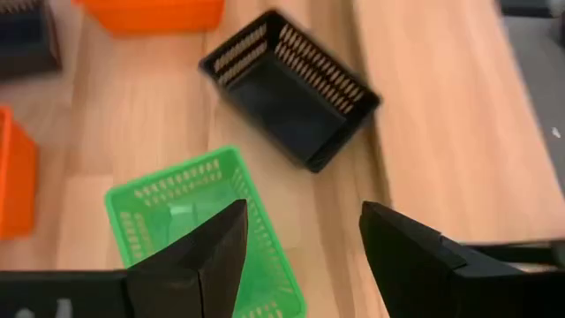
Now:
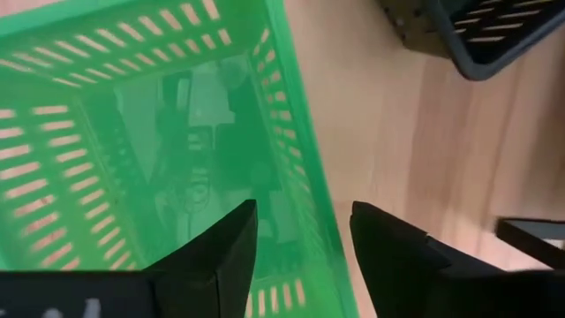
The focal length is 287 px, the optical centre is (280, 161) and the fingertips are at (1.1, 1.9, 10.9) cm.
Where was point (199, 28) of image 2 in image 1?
[209, 172]
